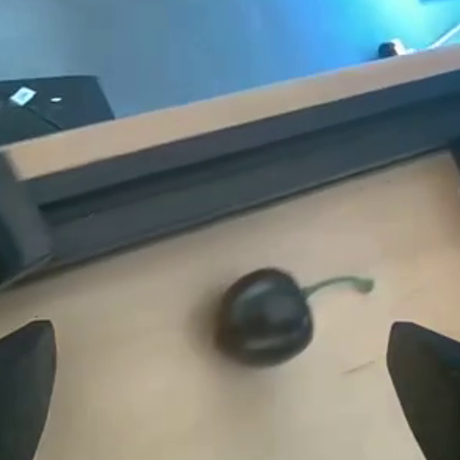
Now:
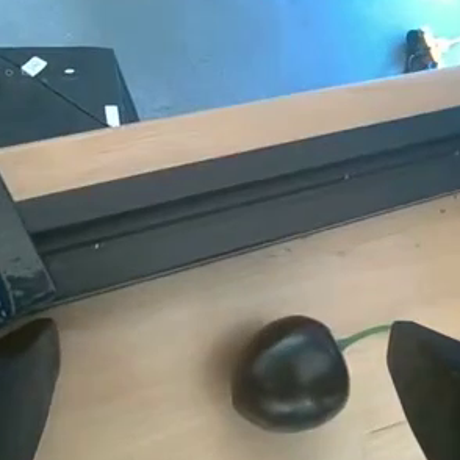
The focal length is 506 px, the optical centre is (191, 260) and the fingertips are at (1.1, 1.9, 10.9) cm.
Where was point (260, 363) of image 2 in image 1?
[236, 307]
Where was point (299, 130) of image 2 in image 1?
[252, 114]
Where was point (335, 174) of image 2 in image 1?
[287, 148]
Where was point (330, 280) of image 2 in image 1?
[294, 242]
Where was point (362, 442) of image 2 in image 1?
[333, 381]
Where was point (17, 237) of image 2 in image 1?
[26, 208]
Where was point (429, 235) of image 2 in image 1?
[379, 200]
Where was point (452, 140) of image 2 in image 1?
[388, 114]
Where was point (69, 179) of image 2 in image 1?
[66, 160]
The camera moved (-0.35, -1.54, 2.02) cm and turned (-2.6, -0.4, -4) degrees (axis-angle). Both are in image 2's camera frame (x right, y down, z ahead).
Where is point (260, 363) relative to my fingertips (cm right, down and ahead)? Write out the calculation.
In image 1: (236, 307)
Lens distortion: small
With the camera's turn undone = (236, 307) rotated by (2.6, 0.4, 4) degrees = (237, 287)
Parallax in y = 287 - 363 = -76 px
Pixels from centre = 287 - 260 = 27 px
Depth = (focal length * move down - pixels from centre * move ahead) / parallax = (506 * (-1.54) - 27 * 2.02) / (-76) = (-779.24 - 54.54) / (-76) = -833.78 / (-76) = 11.0 cm
Right of the camera = (x - centre x) * depth / focal length = (260 - 191) * 11.0 / 506 = 1.5 cm
Down from the camera = (y - centre y) * depth / focal length = (363 - 260) * 11.0 / 506 = 2.2 cm
From the fingertips = (right, down, depth) - fingertips = (1.5, 2.2, 11.0) - (1.1, 1.9, 10.9) = (0.4, 0.3, 0.1) cm
Between the fingers? yes
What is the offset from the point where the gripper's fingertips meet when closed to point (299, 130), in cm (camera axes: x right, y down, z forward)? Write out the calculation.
In image 1: (252, 114)
Lens distortion: small
With the camera's turn undone = (252, 114) rotated by (2.6, 0.4, 4) degrees = (267, 93)
Parallax in y = 93 - 130 = -37 px
Pixels from centre = 93 - 260 = -167 px
Depth = (focal length * move down - pixels from centre * move ahead) / parallax = (506 * (-1.54) - (-167) * 2.02) / (-37) = (-779.24 - (-337.34)) / (-37) = -441.9 / (-37) = 11.9 cm
Right of the camera = (x - centre x) * depth / focal length = (299 - 191) * 11.9 / 506 = 2.5 cm
Down from the camera = (y - centre y) * depth / focal length = (130 - 260) * 11.9 / 506 = -3.1 cm
From the fingertips = (right, down, depth) - fingertips = (2.5, -3.1, 11.9) - (1.1, 1.9, 10.9) = (1.4, -5.0, 1.0) cm
Between the fingers? no
